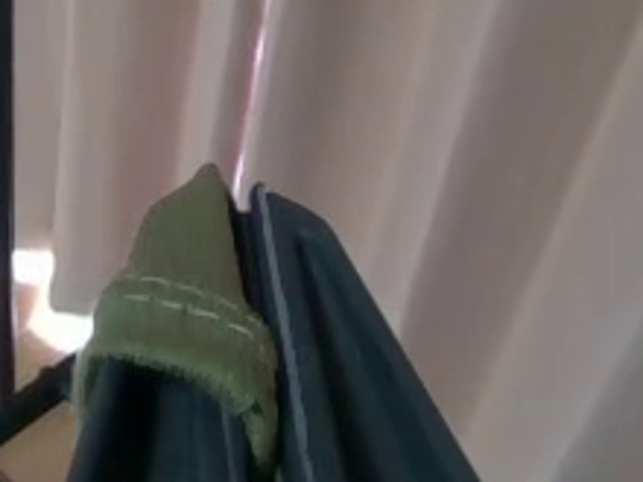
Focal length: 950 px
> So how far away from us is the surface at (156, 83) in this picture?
It's about 82.9 cm away.
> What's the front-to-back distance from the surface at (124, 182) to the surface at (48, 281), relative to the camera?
24.9 cm.
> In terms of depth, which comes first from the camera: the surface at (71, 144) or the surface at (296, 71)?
The surface at (296, 71), I think.
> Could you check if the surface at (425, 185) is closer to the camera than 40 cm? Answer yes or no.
no
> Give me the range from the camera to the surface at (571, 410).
82.7 cm.
